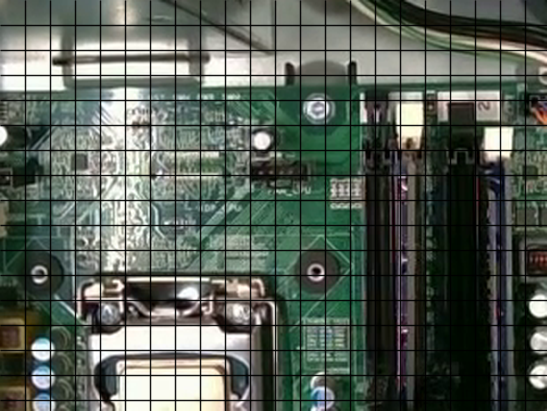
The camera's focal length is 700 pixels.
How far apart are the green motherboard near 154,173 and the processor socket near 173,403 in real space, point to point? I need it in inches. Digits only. 2.4
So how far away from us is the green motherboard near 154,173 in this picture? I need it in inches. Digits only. 7.6
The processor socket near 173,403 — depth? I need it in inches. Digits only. 7.6
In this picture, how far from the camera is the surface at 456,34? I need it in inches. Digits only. 6.8
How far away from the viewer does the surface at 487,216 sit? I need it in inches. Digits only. 6.6
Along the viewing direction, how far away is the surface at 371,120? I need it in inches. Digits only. 7.0
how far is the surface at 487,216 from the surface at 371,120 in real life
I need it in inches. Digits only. 1.5
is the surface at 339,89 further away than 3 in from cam yes
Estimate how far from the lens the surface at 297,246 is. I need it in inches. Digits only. 7.4
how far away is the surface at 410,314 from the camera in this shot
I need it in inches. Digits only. 6.6
